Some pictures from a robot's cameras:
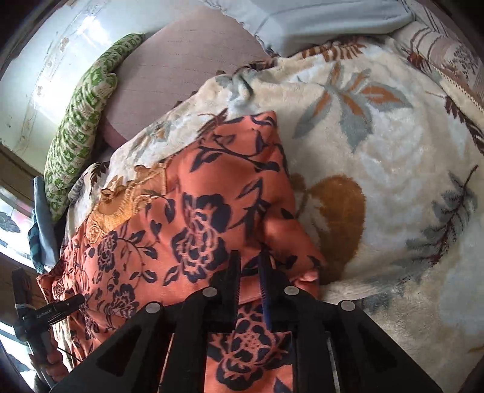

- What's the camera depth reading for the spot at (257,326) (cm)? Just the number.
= 10.2
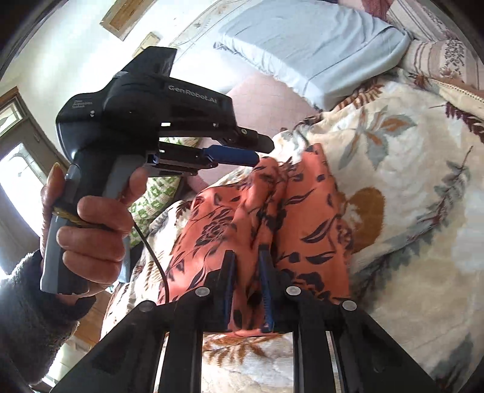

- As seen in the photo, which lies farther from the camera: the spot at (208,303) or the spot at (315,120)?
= spot at (315,120)
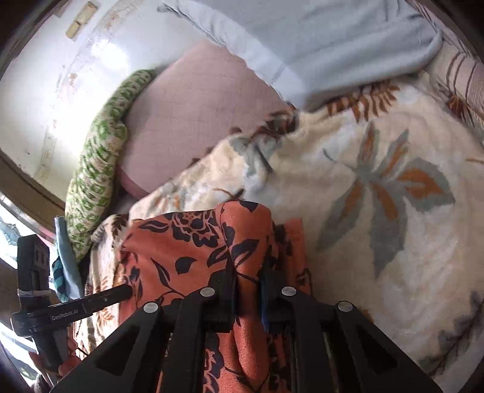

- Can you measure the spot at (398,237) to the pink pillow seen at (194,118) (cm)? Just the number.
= 38.5
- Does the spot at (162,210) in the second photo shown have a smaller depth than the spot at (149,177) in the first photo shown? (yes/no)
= no
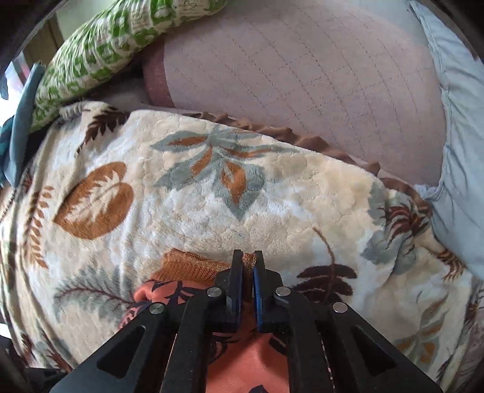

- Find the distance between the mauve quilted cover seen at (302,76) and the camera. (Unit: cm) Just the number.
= 17.9
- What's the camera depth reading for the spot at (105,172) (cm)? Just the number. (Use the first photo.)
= 38.6
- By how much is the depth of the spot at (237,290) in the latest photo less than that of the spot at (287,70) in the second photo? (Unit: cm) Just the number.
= 22.4
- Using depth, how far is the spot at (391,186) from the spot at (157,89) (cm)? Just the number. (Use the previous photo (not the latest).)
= 47.2
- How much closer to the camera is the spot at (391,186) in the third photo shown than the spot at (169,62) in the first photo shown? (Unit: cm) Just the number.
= 15.9
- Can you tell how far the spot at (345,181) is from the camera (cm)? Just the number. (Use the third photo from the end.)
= 22.4
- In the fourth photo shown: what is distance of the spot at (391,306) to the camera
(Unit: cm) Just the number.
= 13.3
